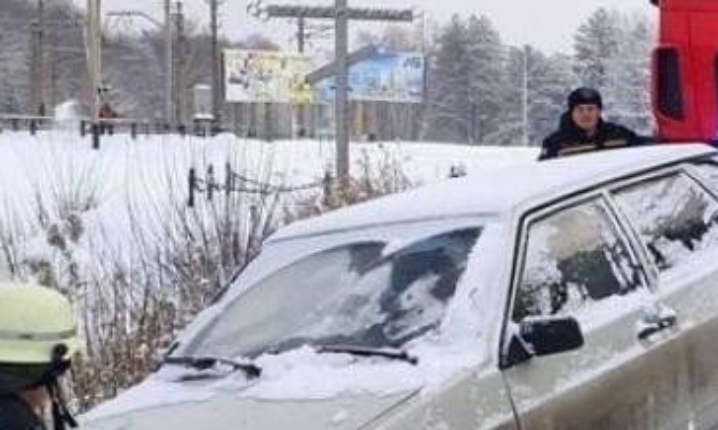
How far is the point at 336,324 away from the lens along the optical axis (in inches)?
204

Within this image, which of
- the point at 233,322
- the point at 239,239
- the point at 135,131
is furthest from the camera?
the point at 135,131

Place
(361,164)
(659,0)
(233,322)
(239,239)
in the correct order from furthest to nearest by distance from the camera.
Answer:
(361,164) > (239,239) > (659,0) > (233,322)

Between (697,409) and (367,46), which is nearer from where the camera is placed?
(697,409)

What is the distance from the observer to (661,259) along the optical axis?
18.6ft

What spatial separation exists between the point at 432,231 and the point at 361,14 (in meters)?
14.1

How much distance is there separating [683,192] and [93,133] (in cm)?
4290

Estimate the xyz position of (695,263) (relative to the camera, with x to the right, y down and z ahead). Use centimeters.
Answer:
(143, 21, 578)

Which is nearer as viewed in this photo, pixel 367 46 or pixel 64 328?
pixel 64 328

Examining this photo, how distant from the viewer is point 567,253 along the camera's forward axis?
5.30 m

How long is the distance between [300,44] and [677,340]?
62.9m

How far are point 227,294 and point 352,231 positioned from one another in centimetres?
60

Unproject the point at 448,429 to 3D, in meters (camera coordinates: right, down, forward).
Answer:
(0.29, 0.69, 4.41)

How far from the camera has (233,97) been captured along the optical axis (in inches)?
2484

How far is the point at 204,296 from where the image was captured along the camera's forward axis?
1244 cm

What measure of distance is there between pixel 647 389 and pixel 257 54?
59.0 m

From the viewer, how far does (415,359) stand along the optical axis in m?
4.69

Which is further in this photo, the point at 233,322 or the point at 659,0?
the point at 659,0

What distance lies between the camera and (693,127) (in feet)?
31.3

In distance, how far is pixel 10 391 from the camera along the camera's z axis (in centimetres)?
358

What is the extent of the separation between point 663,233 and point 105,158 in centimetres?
3257

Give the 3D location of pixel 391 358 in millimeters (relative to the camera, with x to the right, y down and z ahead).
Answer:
(112, 494, 4747)

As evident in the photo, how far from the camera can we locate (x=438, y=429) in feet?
14.4
